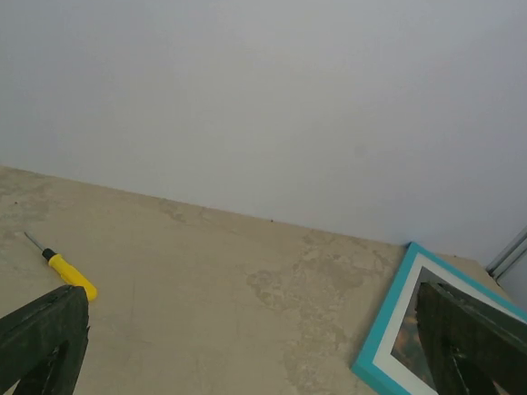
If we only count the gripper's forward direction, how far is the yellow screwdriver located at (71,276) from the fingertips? 28.1 cm.
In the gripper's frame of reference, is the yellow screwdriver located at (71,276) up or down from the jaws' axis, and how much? Down: 23.8 cm.
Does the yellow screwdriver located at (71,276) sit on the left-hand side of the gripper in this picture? yes
